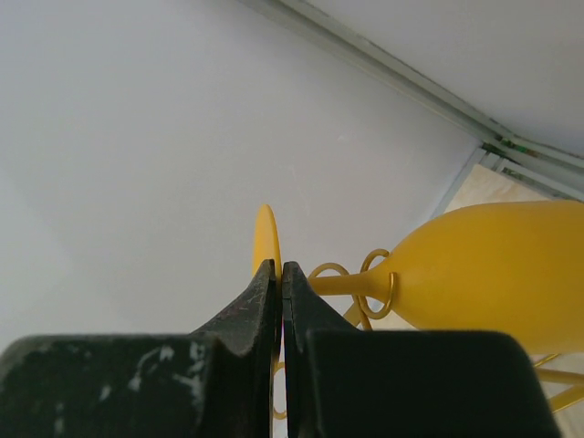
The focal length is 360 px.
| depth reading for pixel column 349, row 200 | 58.6 centimeters. |
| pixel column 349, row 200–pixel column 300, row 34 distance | 25.9 centimeters. |
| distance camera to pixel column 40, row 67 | 41.1 centimeters. |
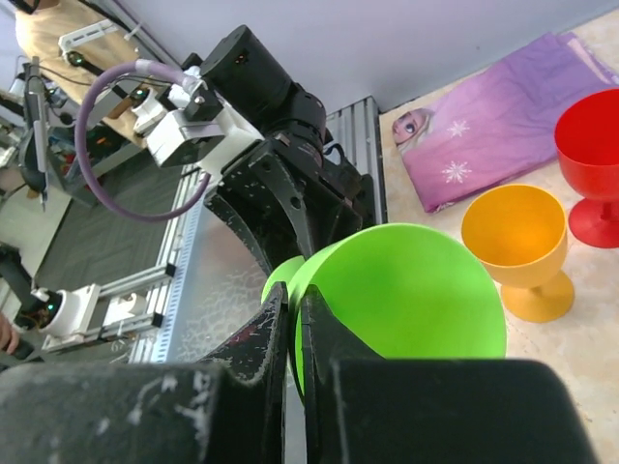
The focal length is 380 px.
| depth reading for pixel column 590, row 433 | 35.6 centimeters. |
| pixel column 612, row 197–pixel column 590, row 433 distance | 22.3 centimeters. |
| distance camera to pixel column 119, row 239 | 288.1 centimeters. |
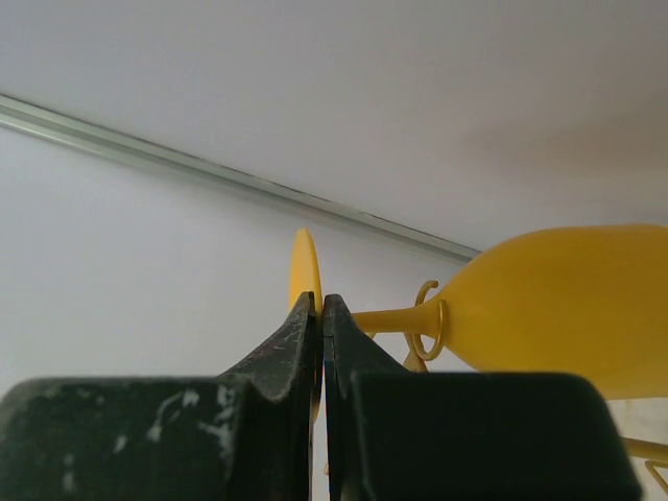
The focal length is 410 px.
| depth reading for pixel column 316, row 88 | 31.4 centimeters. |
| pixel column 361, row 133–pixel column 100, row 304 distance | 40.5 centimeters. |
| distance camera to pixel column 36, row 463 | 3.0 centimeters. |
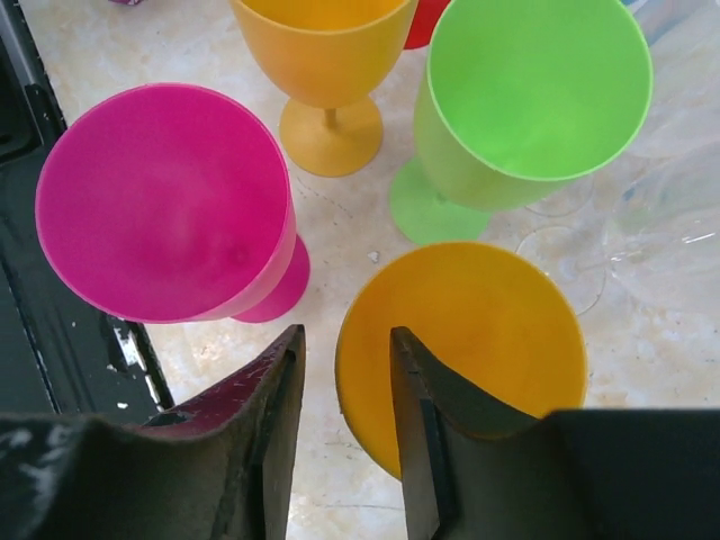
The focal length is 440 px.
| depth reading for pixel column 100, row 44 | 32.3 centimeters. |
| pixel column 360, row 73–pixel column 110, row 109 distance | 9.9 centimeters. |
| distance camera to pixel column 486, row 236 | 31.8 centimeters. |
